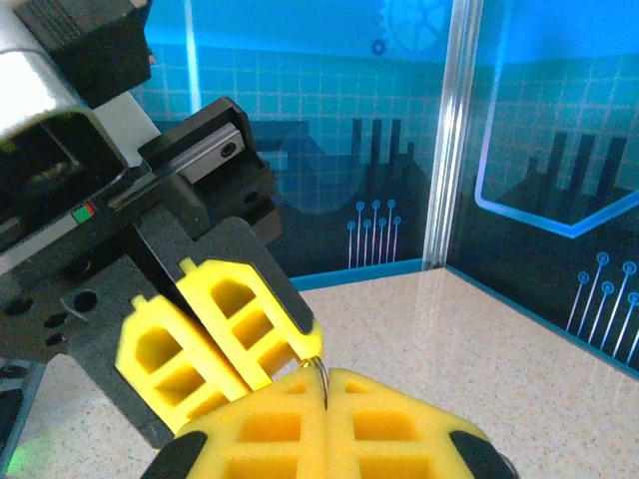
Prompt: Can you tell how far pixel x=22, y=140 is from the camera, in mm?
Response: approximately 63 mm

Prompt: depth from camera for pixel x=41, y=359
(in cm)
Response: approximately 12.2 cm

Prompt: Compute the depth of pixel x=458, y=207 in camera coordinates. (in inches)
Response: approximately 32.6 in

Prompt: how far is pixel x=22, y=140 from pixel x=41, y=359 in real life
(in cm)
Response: approximately 8.8 cm

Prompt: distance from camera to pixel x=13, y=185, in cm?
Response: approximately 7.3 cm

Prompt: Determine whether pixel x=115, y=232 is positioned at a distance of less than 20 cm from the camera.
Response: yes

